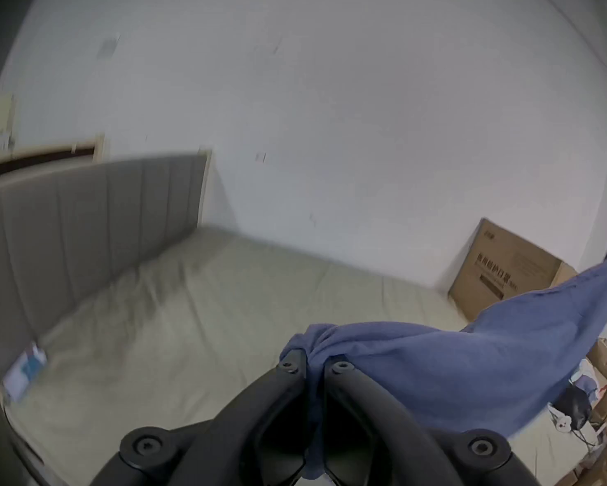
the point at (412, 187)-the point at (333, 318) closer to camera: the point at (333, 318)
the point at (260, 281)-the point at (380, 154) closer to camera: the point at (260, 281)
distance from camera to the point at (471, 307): 983 mm
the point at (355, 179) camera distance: 1080 mm
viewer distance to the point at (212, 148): 1070 mm
